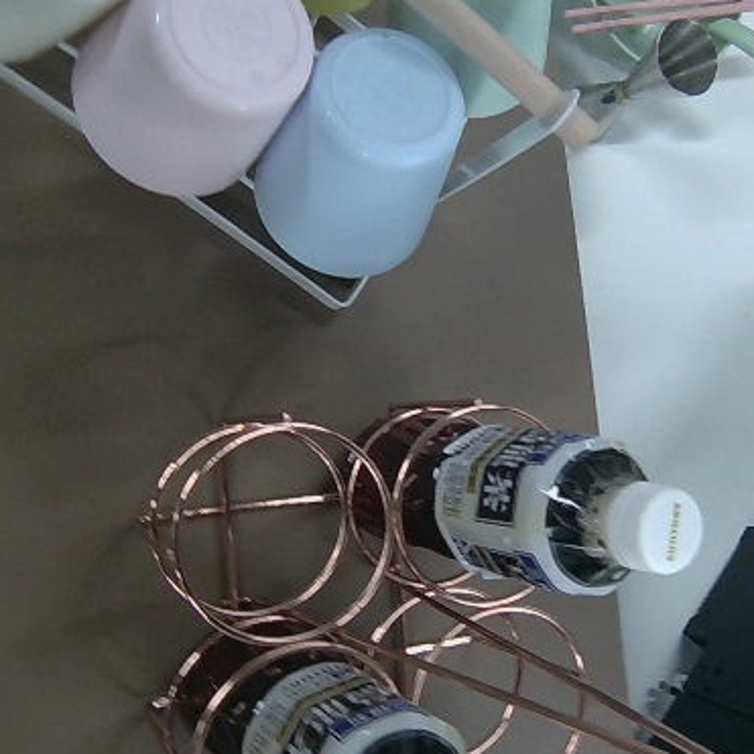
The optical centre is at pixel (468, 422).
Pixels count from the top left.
### What is the position of the tea in m, measured from the camera along the axes x forward, y right, z up?
0.335, 0.022, -0.032

